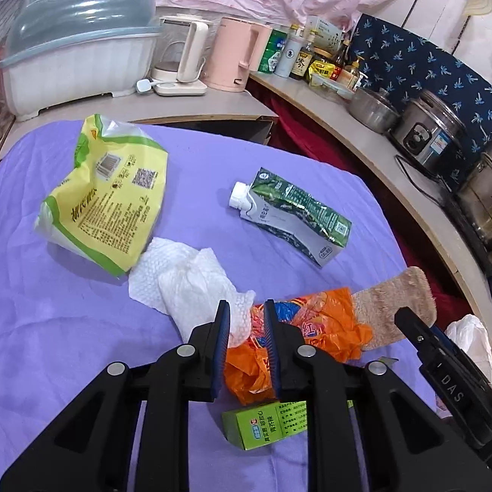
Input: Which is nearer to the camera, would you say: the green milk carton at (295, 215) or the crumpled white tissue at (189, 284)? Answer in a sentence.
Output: Between the crumpled white tissue at (189, 284) and the green milk carton at (295, 215), the nearer to the camera turns out to be the crumpled white tissue.
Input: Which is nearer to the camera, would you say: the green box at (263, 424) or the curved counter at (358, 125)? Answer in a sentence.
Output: Between the curved counter at (358, 125) and the green box at (263, 424), the nearer to the camera turns out to be the green box.
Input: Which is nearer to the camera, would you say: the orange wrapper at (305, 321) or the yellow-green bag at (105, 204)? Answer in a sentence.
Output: Between the yellow-green bag at (105, 204) and the orange wrapper at (305, 321), the nearer to the camera turns out to be the yellow-green bag.
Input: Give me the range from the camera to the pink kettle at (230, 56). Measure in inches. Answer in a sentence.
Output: From the lens, the pink kettle at (230, 56) is about 19.7 inches away.
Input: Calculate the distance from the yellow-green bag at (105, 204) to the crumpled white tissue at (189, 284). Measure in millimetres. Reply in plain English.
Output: Straight-line distance, the yellow-green bag at (105, 204) to the crumpled white tissue at (189, 284): 101 millimetres.
